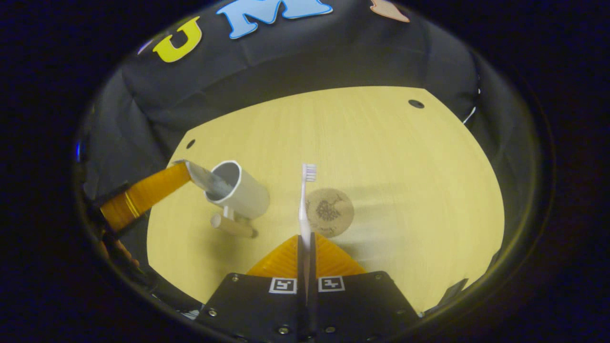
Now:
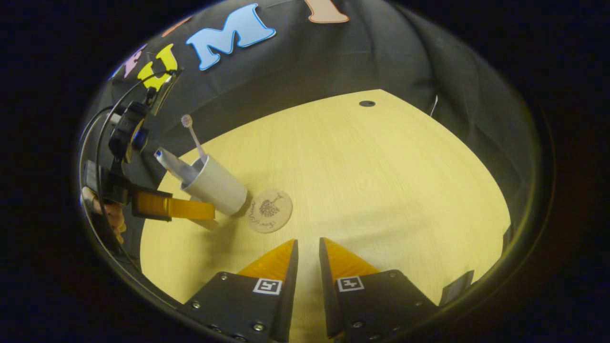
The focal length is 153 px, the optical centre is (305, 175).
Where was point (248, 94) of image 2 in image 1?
[287, 68]
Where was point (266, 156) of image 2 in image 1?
[313, 145]
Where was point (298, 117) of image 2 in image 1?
[344, 103]
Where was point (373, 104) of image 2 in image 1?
[422, 106]
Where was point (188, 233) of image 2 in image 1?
[215, 227]
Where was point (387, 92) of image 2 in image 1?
[431, 94]
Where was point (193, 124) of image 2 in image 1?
[215, 95]
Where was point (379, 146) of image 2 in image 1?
[430, 157]
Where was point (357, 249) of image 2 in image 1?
[406, 255]
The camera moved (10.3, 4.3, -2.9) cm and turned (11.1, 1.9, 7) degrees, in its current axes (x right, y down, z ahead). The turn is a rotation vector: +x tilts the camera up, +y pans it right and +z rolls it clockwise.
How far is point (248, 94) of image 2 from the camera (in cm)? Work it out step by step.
Same point in image 1: (287, 68)
Lens distortion: too large to triangulate
Estimated depth ~ 49.1 cm
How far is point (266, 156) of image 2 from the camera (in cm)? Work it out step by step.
Same point in image 1: (313, 145)
Lens distortion: small
Without the rotation = (313, 145) rotated by (-11.1, -1.9, -7) degrees = (306, 175)
Parallax in x = 306 - 266 = 40 px
Pixels from centre = 306 - 305 = 1 px
Depth = (focal length * move right - pixels from centre * move ahead) / parallax = (153 * 10.3 - 1 * (-2.9)) / 40 = (1575.9 - (-2.9)) / 40 = 1578.8 / 40 = 39.5 cm
